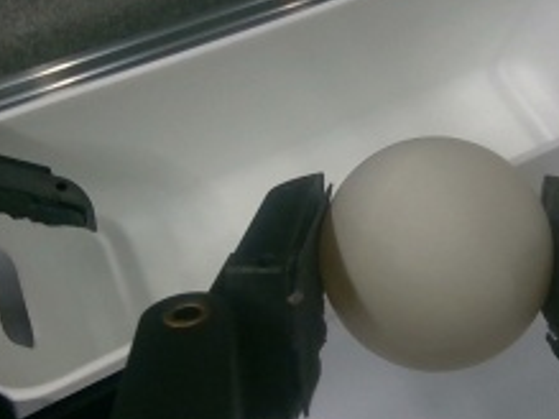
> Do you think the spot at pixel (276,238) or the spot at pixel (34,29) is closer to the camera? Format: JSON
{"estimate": "spot at pixel (276,238)"}
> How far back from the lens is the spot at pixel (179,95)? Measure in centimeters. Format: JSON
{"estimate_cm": 22.9}
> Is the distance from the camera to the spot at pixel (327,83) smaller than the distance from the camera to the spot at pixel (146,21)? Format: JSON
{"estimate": true}
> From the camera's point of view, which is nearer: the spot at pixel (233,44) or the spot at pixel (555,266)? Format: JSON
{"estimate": "spot at pixel (555,266)"}
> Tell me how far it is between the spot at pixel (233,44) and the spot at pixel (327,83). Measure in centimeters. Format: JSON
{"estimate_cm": 5.8}
